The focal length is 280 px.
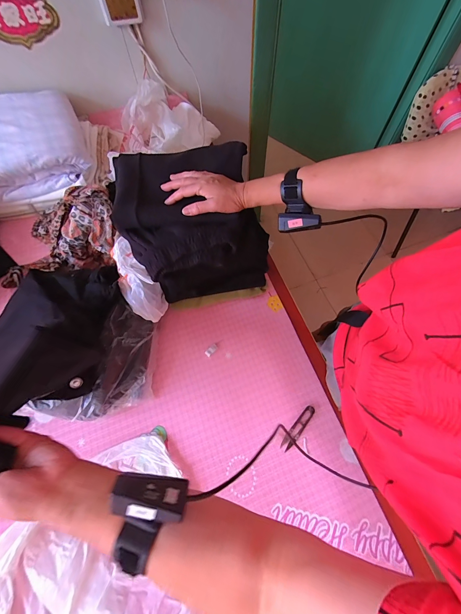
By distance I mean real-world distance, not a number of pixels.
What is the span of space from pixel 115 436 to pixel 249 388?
27.6 centimetres

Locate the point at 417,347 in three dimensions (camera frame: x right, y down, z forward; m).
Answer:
(0.178, 0.035, 0.258)

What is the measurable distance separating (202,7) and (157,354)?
0.89m

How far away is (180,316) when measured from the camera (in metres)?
0.68

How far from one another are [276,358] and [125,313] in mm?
343

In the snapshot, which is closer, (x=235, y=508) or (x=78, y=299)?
(x=235, y=508)

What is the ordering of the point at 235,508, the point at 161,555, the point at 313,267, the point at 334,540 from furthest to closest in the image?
the point at 313,267
the point at 334,540
the point at 235,508
the point at 161,555

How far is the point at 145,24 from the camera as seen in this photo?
25.65 inches

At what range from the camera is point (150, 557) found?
29.6 cm

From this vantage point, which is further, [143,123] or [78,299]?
[143,123]

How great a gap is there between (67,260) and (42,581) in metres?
0.57

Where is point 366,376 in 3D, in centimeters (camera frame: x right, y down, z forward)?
(16.1, 7.7, 32.8)

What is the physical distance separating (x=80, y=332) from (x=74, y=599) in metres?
0.40

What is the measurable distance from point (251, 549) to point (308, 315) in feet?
4.31

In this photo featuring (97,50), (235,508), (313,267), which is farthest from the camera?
(313,267)

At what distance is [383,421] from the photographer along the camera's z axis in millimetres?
277

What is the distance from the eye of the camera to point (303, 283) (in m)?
1.52

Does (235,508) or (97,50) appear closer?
(235,508)

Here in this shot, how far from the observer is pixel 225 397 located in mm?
616

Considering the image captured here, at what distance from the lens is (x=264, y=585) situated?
0.27m

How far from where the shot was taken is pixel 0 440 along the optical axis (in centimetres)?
34.8

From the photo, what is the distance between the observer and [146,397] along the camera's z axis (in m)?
0.61

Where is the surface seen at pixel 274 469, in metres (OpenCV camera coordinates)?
(0.087, 0.300, 0.572)
